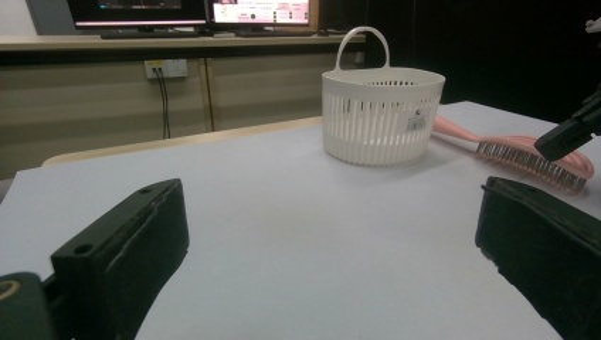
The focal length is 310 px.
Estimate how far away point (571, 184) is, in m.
0.332
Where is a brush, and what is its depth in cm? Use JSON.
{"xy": [532, 159], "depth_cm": 35.4}
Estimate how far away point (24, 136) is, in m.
1.193
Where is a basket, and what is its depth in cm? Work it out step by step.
Position in the image: (382, 116)
Endpoints: (322, 85), (434, 115)
Size in the image = sqrt((434 - 322)^2 + (115 - 85)^2) = 116 px
Physical size: about 14.0 cm
Distance = focal length * physical size / size in the image = 310 * 14.0 / 116 = 37.4 cm
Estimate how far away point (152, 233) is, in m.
0.073
